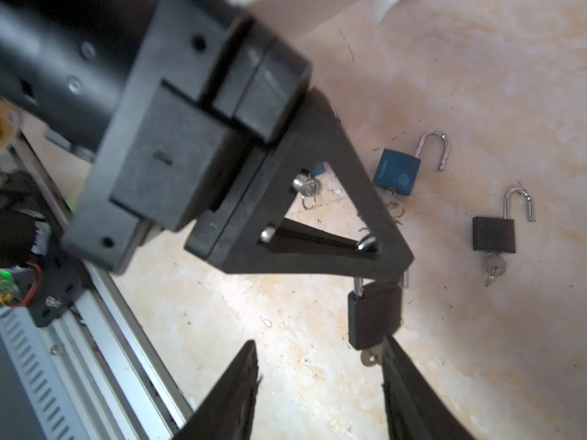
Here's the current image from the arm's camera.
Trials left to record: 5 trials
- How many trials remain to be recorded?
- 5 trials
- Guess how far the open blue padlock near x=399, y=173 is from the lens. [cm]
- 22.7 centimeters
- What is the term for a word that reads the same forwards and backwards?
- A palindrome
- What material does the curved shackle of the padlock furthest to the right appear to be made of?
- It appears to be made of shiny metal.
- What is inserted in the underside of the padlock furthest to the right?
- A key
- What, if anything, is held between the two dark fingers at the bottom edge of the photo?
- Nothing; the fingers are apart
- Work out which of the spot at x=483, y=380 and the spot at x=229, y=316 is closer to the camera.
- The spot at x=483, y=380
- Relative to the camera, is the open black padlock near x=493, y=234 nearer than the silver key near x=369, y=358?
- No
